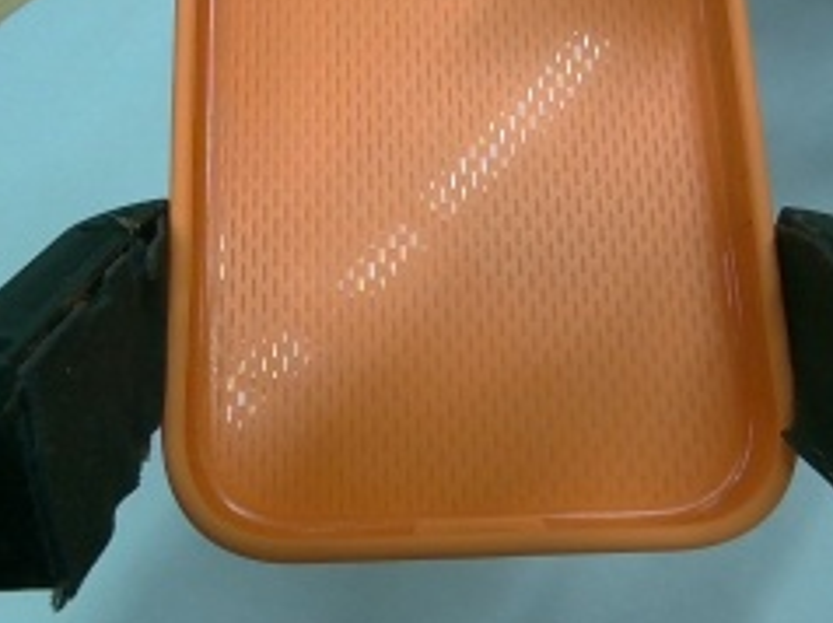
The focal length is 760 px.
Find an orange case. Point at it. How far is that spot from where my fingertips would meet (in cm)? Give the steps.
Where the fingertips would meet: at (467, 238), depth ≈ 11.2 cm
Orange case: at (477, 376), depth ≈ 9.3 cm
Forward = object depth - fingertip depth = 9.3 - 11.2 = -1.9 cm
Right of the fingertips ≈ 0.0 cm
Down from the fingertips ≈ 1.6 cm
Distance = sqrt(forward^2 + right^2 + down^2) = sqrt((-1.9)^2 + 0.0^2 + 1.6^2) = 2.5 cm
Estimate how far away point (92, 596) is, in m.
0.20
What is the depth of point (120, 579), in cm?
20.2
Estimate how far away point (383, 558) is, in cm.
8.5
